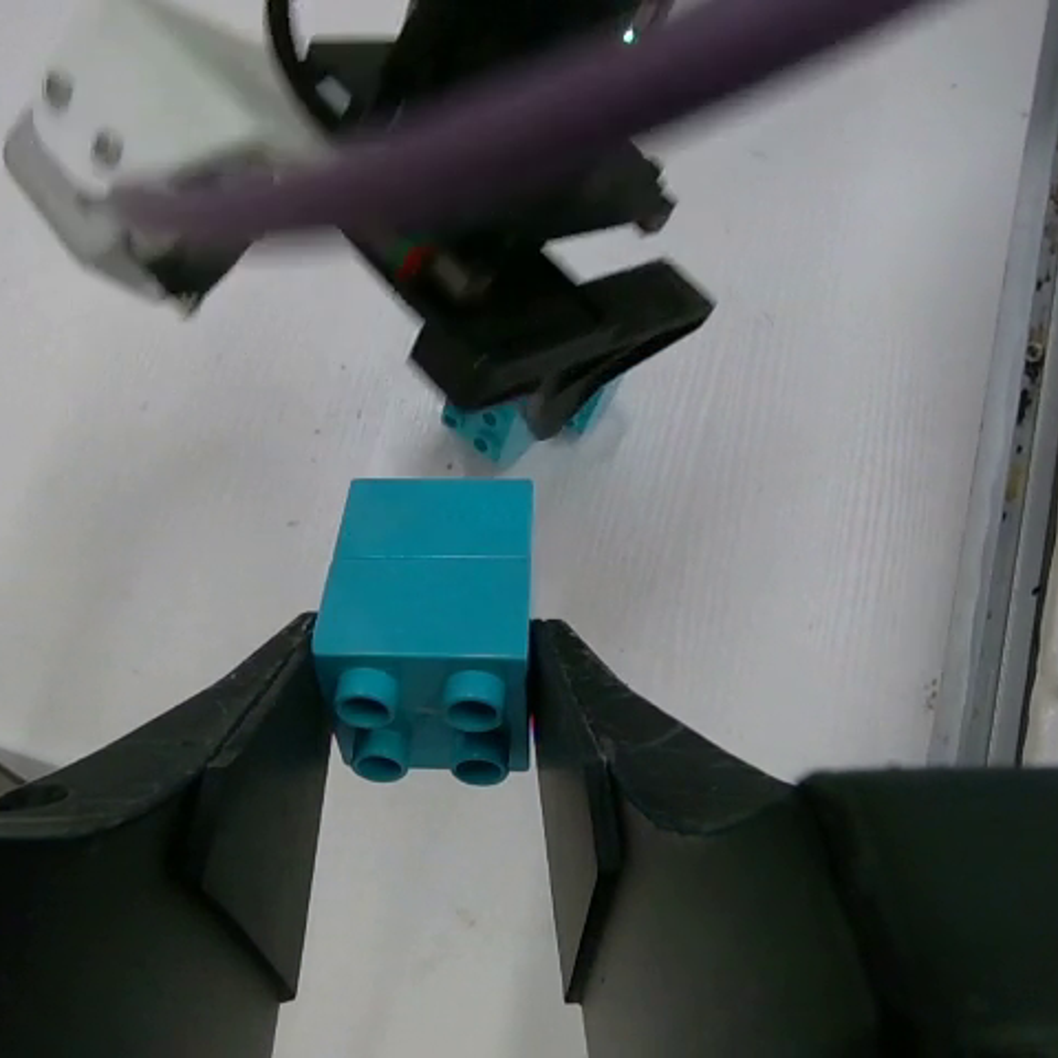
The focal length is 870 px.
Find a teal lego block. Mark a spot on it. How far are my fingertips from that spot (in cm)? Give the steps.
Where the fingertips would meet: pixel (428, 635), depth ≈ 14.9 cm
Teal lego block: pixel (422, 629), depth ≈ 12.6 cm
Ahead = object depth - fingertip depth = 12.6 - 14.9 = -2.3 cm
Right of the fingertips ≈ 0.0 cm
Down from the fingertips ≈ -0.3 cm
Distance = √(ahead² + right² + down²) = √((-2.3)² + 0.0² + (-0.3)²) = 2.3 cm
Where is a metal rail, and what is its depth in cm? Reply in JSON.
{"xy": [1028, 441], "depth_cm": 36.3}
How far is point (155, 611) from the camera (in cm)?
37.9
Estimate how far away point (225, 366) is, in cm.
40.2
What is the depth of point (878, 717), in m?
0.34
